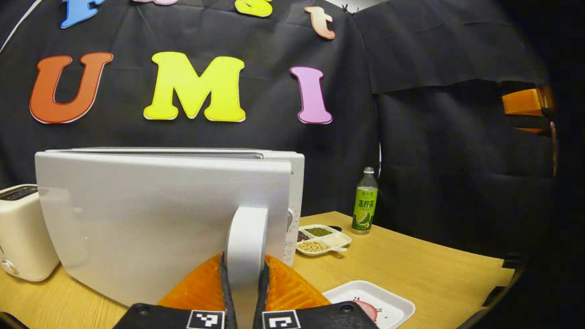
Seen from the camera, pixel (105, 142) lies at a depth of 17.4 inches.
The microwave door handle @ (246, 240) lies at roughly 4.3 inches from the camera.
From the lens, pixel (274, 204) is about 5.3 inches away.
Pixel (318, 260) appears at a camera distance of 16.2 inches.
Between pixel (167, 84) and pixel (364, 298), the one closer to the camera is pixel (364, 298).
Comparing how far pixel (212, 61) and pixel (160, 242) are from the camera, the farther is pixel (212, 61).
